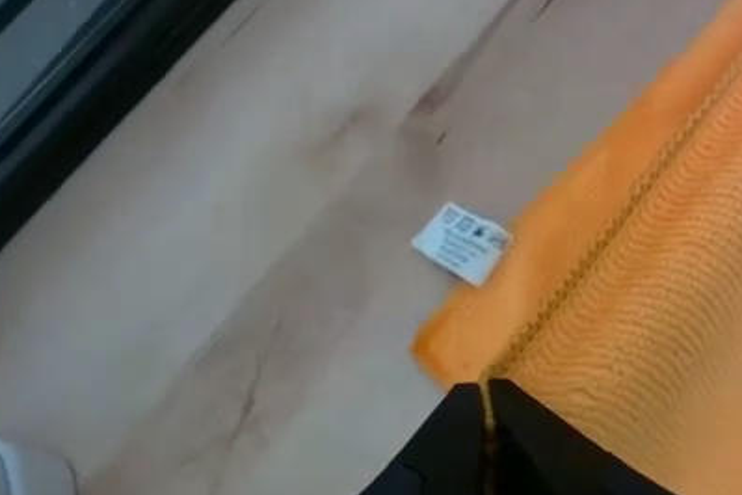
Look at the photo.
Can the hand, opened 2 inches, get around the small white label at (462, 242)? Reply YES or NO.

YES

